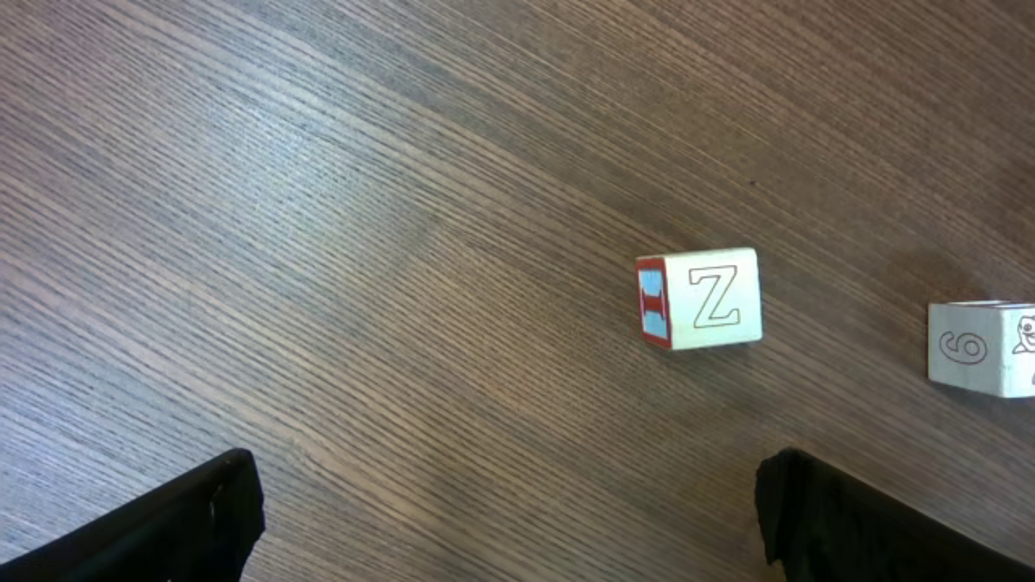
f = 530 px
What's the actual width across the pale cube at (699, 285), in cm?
3.7cm.
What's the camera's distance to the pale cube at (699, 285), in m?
0.163m.
